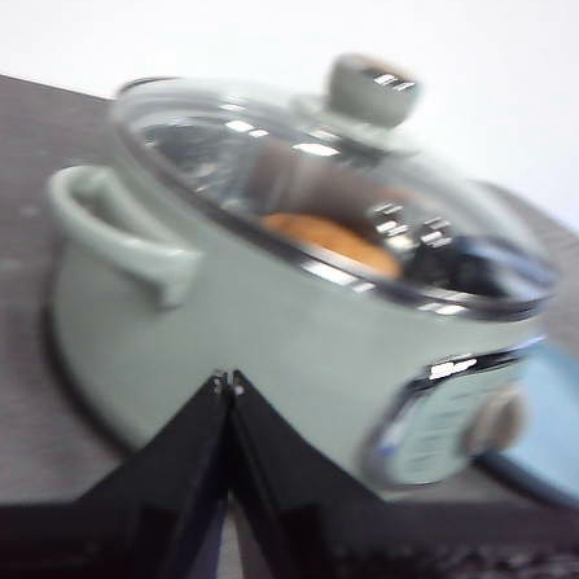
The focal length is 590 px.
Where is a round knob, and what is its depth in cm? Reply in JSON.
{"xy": [371, 92], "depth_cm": 27.0}
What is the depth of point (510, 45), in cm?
99.3
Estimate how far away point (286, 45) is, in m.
0.84
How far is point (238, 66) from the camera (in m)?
0.83
